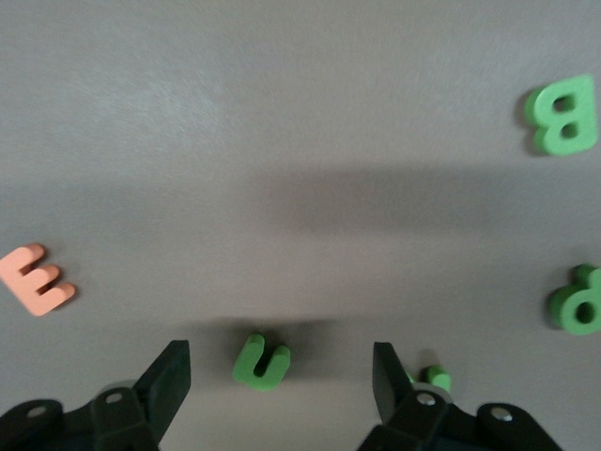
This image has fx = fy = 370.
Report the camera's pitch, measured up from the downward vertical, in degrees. 12
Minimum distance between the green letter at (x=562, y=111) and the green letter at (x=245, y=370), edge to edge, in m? 0.147
